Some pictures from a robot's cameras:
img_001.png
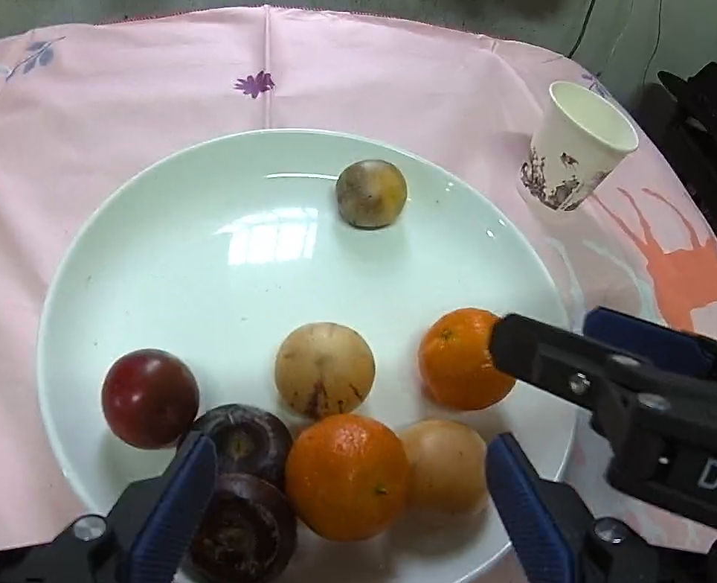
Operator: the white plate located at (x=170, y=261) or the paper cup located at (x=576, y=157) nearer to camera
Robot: The white plate
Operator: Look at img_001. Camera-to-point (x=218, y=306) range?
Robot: Approx. 0.219 m
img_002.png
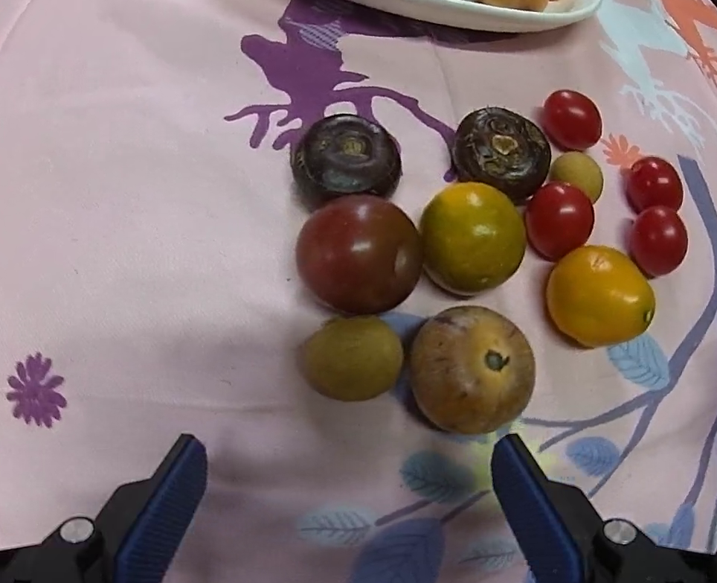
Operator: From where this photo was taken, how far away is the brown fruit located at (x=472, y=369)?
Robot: Approx. 0.130 m
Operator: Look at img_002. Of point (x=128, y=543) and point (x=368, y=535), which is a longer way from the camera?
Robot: Point (x=368, y=535)
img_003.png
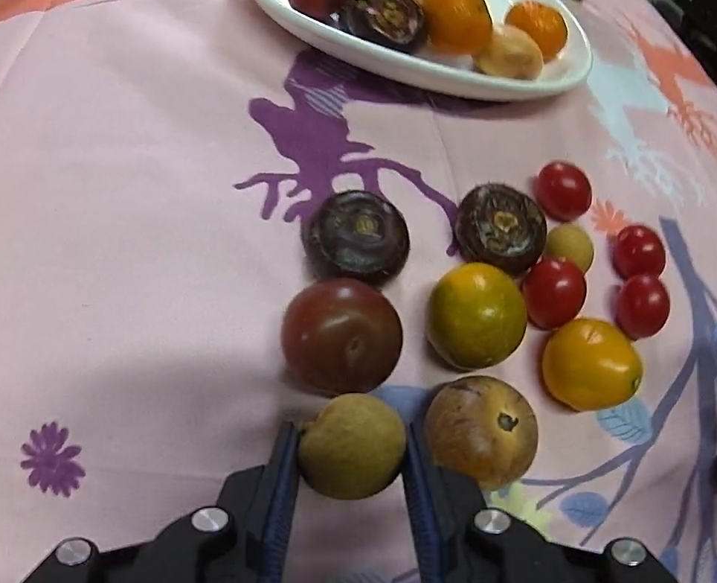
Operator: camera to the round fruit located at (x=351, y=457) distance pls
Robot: Approx. 0.105 m
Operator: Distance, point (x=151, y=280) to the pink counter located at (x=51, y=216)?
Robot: Approx. 0.061 m
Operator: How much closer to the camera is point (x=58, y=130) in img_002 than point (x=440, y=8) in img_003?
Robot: 0.042 m
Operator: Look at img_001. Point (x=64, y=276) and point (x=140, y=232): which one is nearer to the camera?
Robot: Point (x=64, y=276)
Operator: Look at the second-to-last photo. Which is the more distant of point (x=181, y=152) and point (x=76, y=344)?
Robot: Point (x=181, y=152)
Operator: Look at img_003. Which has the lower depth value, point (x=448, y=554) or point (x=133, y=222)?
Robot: Point (x=448, y=554)
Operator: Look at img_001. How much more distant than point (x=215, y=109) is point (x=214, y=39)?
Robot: Approx. 0.059 m
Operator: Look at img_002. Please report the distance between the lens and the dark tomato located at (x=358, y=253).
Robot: Approx. 0.135 m
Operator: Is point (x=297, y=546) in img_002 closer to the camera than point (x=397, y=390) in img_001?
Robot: Yes
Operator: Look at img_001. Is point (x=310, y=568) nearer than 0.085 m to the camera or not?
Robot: No
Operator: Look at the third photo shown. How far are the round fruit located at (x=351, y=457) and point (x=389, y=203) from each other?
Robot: Approx. 0.110 m
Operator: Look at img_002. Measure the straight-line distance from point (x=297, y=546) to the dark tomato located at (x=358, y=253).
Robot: Approx. 0.095 m
